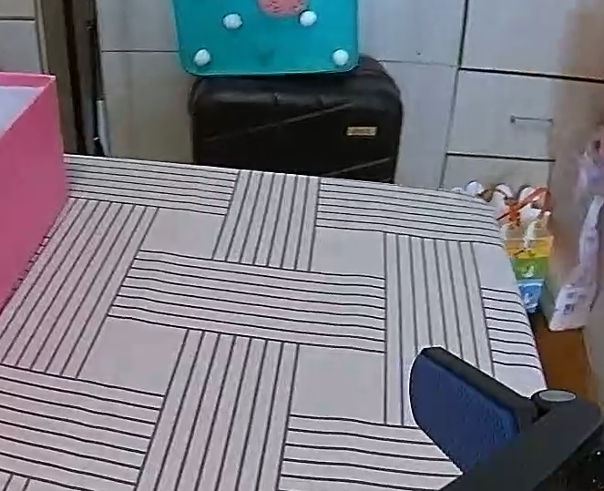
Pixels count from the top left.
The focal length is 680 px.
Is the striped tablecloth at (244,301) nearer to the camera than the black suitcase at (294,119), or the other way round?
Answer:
The striped tablecloth
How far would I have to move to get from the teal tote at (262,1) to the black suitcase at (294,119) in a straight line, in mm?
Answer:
Approx. 189 millimetres
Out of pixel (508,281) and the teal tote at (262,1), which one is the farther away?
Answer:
The teal tote at (262,1)
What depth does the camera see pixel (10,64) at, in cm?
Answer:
Approx. 130.5 centimetres
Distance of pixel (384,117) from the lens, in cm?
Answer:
Approx. 105.0 centimetres
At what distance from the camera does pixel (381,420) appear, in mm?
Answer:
Approx. 363 millimetres
